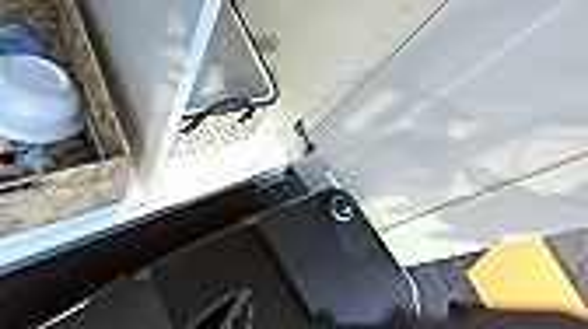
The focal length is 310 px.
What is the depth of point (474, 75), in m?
0.48
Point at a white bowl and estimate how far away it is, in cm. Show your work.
Pixel: (40, 117)
Endpoints: (42, 61), (42, 141)
Apparent size = 141 - 61 = 80 px
Actual size ≈ 14.0 cm
Distance from the camera = focal length * actual size / apparent size = 310 * 14.0 / 80 = 54.2 cm
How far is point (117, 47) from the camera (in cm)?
52.9
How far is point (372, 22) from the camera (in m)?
0.57
